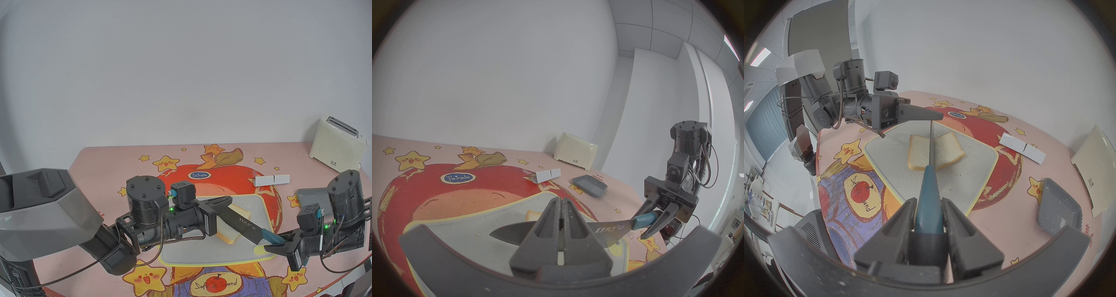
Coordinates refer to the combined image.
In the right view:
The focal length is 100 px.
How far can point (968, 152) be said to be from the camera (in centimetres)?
20.0

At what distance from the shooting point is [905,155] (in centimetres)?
20.1

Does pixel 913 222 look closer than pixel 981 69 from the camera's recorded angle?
Yes

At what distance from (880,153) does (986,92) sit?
0.453 meters

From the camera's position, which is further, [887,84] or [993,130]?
[993,130]

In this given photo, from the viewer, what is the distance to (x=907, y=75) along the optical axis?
0.569m

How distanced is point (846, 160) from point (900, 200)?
175mm

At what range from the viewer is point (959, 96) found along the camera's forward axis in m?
0.449

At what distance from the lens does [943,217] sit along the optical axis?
0.066m

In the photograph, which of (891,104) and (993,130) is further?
(993,130)

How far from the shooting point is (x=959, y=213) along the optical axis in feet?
0.215

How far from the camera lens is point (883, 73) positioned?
135mm

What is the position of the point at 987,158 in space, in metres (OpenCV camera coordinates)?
(0.117, 0.021, 0.186)

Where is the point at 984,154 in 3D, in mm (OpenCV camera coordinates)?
(115, 13, 194)

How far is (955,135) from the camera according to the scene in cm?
24.1

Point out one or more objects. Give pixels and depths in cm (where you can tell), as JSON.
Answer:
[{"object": "grey plate", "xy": [1059, 209]}, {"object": "white folded card", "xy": [1024, 148]}, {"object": "knife", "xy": [930, 141]}, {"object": "pale cutting board", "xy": [892, 162], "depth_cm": 19.0}]

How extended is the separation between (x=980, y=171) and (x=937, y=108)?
0.290m

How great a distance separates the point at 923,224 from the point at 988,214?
0.376ft
